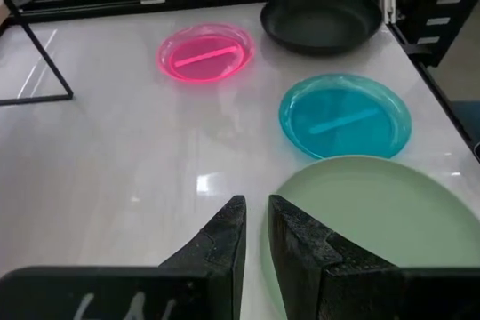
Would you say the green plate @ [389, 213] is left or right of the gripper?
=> Right.
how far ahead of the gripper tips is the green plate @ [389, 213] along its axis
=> 15.5 cm.
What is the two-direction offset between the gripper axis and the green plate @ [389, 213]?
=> 14.7 cm right and 9.0 cm down.
